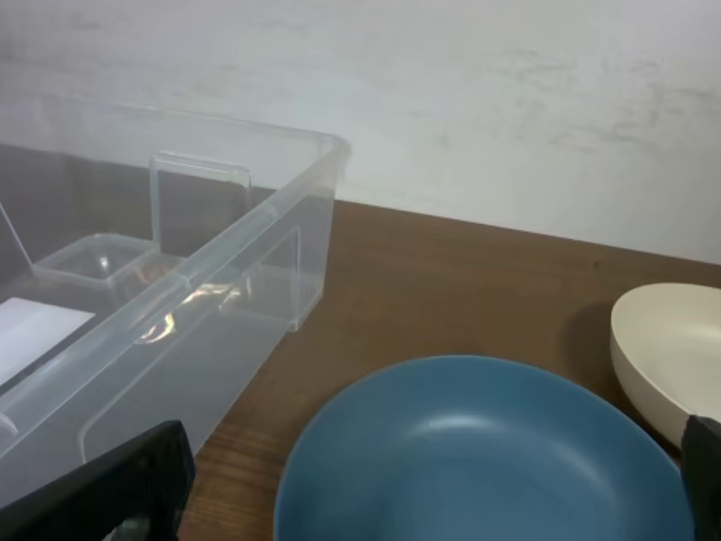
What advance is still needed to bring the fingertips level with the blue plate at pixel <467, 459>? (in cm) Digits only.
15.6
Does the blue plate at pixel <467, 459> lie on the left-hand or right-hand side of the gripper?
right
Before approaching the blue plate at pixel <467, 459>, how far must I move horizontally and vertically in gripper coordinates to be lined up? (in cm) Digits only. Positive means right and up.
[2.6, -16.3]
